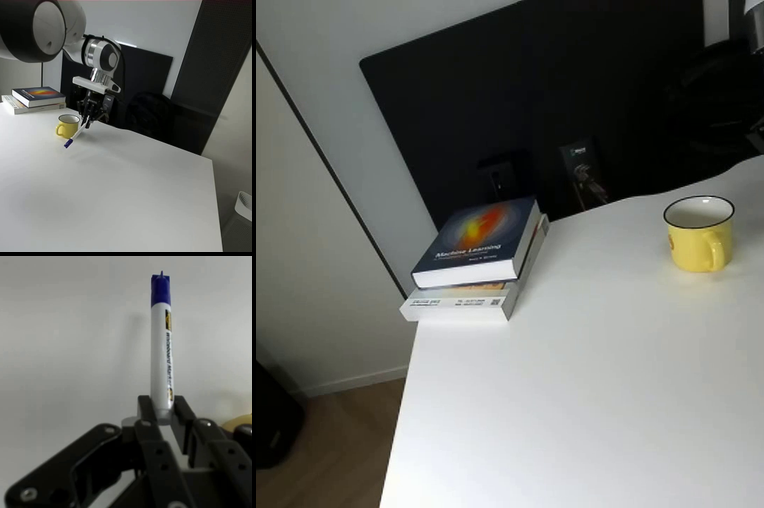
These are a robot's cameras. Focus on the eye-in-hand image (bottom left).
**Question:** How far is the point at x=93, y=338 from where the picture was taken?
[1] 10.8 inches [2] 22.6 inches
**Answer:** [1]

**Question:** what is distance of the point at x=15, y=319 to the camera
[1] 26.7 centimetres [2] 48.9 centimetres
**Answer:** [1]

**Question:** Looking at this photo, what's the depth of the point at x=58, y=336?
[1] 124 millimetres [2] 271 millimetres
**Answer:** [2]

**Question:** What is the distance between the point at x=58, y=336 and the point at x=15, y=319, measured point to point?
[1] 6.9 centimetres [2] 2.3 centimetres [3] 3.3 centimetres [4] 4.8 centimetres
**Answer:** [4]

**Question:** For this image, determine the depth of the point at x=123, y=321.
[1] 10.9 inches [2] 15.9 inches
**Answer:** [1]

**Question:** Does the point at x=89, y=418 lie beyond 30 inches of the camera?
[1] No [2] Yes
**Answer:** [1]

